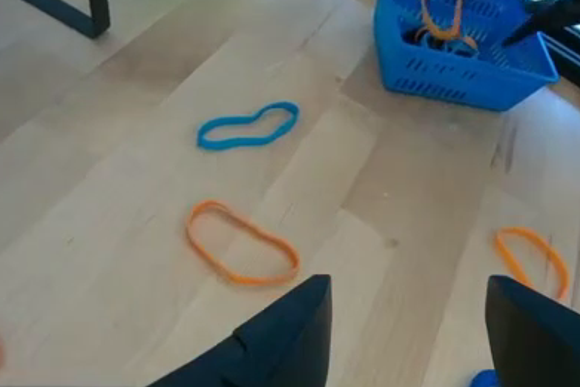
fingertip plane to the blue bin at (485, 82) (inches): 12.6
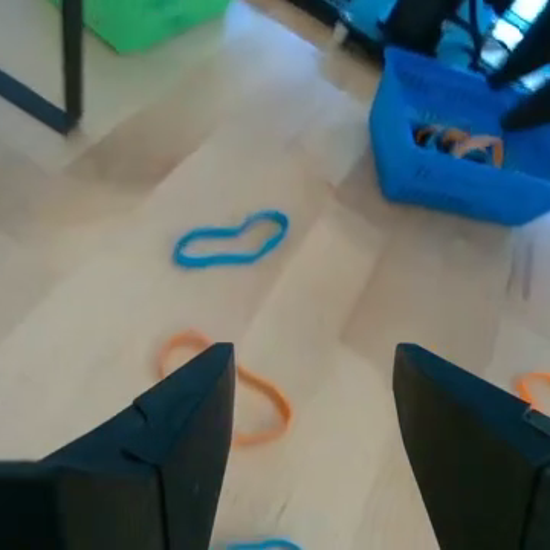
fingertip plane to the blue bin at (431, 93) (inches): 13.0
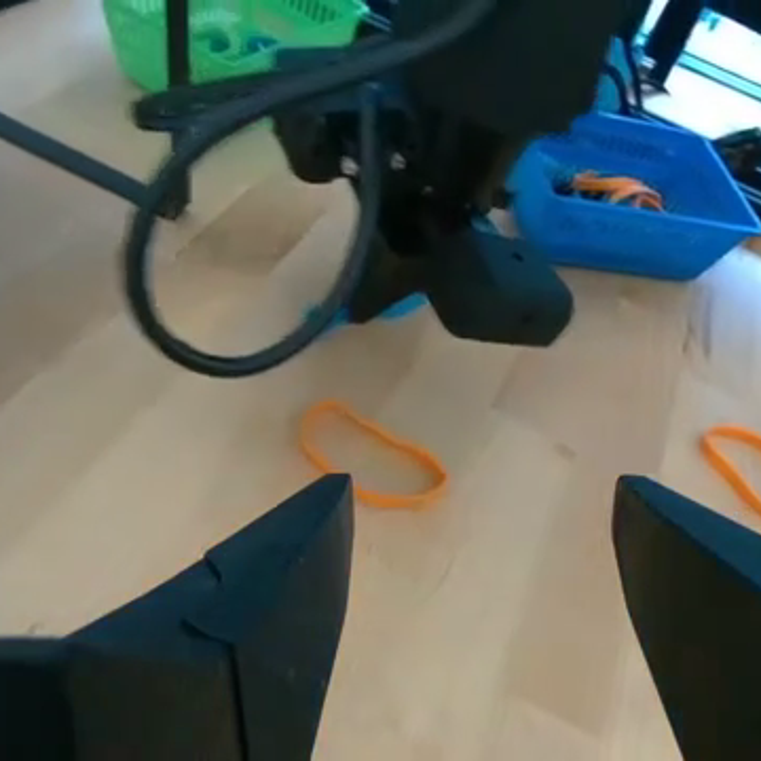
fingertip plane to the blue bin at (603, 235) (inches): 13.2
